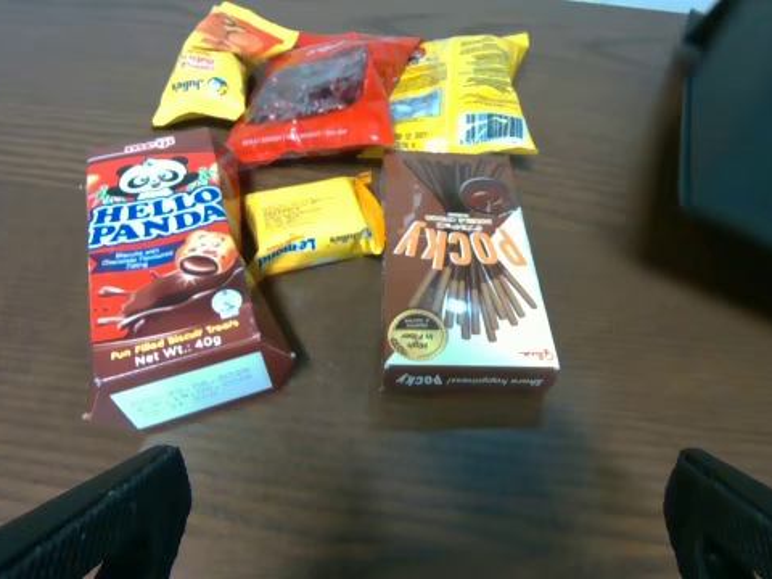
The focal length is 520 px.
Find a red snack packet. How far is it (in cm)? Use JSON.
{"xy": [317, 113], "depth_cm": 30.8}
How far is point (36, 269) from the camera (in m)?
0.261
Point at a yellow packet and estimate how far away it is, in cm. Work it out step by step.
Position in the image: (314, 219)
Endpoints: (253, 235), (381, 212)
Apparent size = √((381 − 253)² + (235 − 212)²) = 130 px
Physical size ≈ 6.6 cm
Depth = focal length × physical size / apparent size = 520 × 6.6 / 130 = 26.4 cm
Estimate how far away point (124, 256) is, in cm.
21.0
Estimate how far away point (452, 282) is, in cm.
24.2
